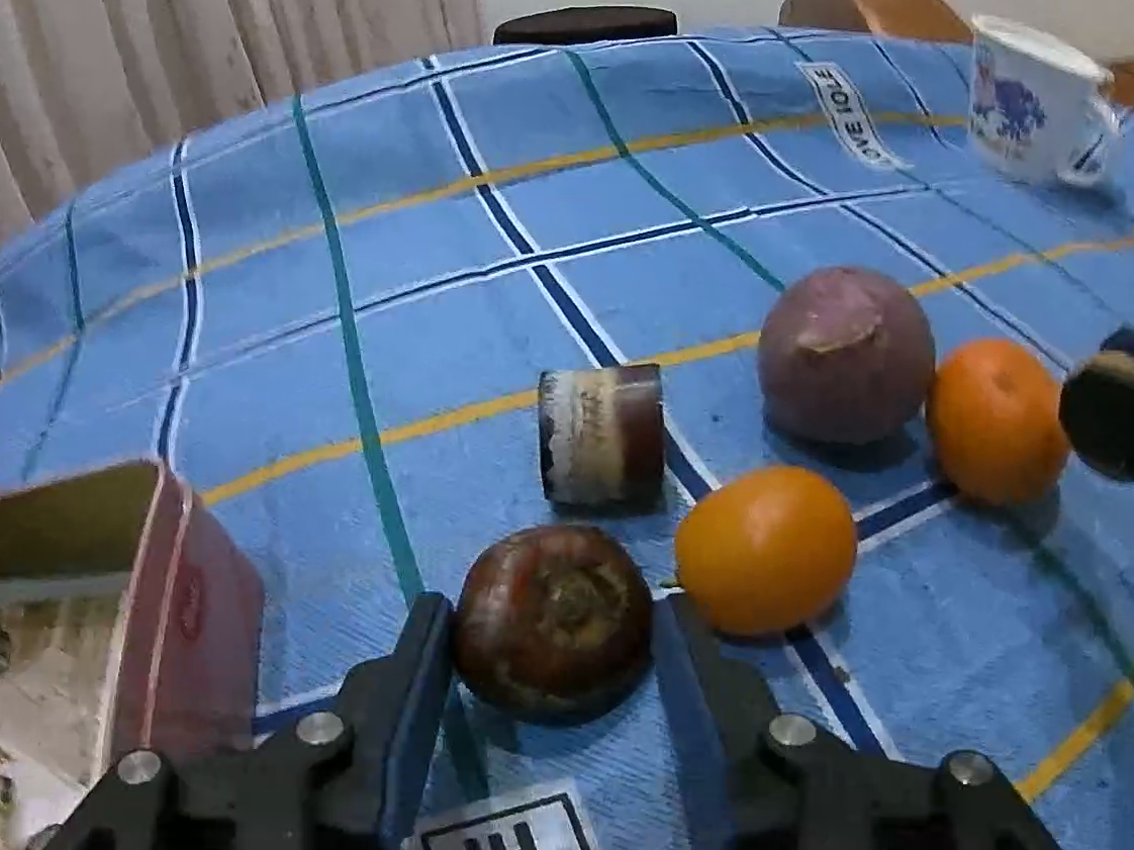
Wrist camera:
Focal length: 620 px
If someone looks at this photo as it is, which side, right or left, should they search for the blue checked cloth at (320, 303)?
left

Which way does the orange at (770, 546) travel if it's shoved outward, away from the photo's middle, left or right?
right

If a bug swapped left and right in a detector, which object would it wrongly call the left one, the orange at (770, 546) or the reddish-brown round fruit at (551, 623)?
the orange

